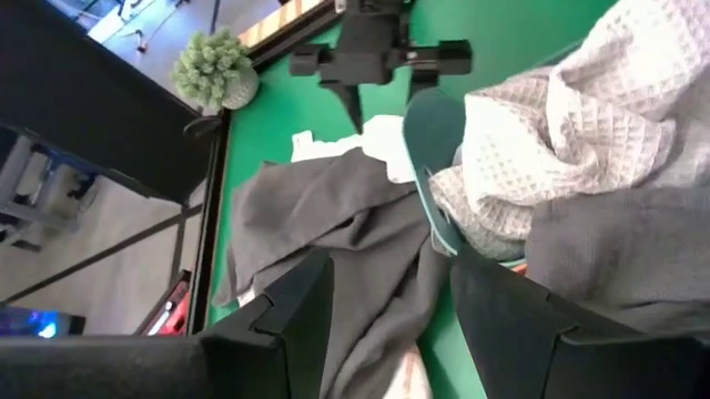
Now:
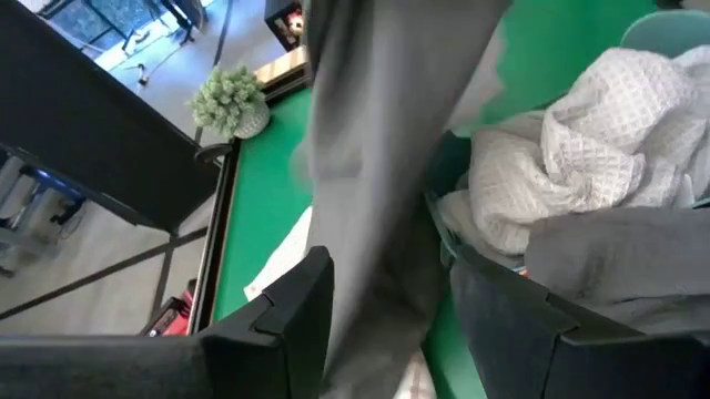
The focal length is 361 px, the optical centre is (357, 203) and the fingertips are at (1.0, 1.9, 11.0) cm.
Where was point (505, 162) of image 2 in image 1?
[503, 134]
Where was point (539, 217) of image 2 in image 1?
[543, 199]
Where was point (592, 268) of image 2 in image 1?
[605, 263]
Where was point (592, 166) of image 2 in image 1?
[609, 138]
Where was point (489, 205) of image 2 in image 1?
[485, 185]
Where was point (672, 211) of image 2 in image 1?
[707, 192]
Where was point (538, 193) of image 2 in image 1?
[542, 172]
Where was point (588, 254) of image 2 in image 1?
[600, 246]
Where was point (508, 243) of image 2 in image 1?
[508, 227]
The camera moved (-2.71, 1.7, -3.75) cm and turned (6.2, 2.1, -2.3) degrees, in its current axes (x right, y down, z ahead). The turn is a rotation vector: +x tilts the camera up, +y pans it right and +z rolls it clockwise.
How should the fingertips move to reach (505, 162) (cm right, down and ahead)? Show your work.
Match in image 1: (503, 134)
Lens distortion: small
Corrected for the turn = (503, 134) rotated by (-6.2, -2.1, 2.3) degrees = (488, 180)
Shift in y = 180 - 162 = 18 px
Pixels from centre = 180 - 203 = -23 px
Depth = (focal length × move down - pixels from centre × move ahead) / shift = (361 × 1.7 - (-23) × (-3.75)) / 18 = (613.7 - 86.25) / 18 = 527.45 / 18 = 29.3 cm
Right of the camera = (x - centre x) × depth / focal length = (505 - 357) × 29.3 / 361 = 12.0 cm
Down from the camera = (y - centre y) × depth / focal length = (162 - 203) × 29.3 / 361 = -3.3 cm
Offset = (right, down, depth) - fingertips = (12.0, -3.3, 29.3) - (1.0, 1.9, 11.0) = (11.0, -5.2, 18.3) cm
Would closing now pinch that exact spot? no
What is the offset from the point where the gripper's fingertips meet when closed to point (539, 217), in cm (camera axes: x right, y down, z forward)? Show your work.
Match in image 1: (543, 199)
Lens distortion: small
Corrected for the turn = (543, 199) rotated by (-6.2, -2.1, 2.3) degrees = (527, 245)
Shift in y = 245 - 217 = 28 px
Pixels from centre = 245 - 203 = 42 px
Depth = (focal length × move down - pixels from centre × move ahead) / shift = (361 × 1.7 - 42 × (-3.75)) / 28 = (613.7 - (-157.5)) / 28 = 771.2 / 28 = 27.5 cm
Right of the camera = (x - centre x) × depth / focal length = (539 - 357) × 27.5 / 361 = 13.9 cm
Down from the camera = (y - centre y) × depth / focal length = (217 - 203) × 27.5 / 361 = 1.1 cm
Offset = (right, down, depth) - fingertips = (13.9, 1.1, 27.5) - (1.0, 1.9, 11.0) = (12.9, -0.8, 16.5) cm
Would closing now pinch that exact spot? no
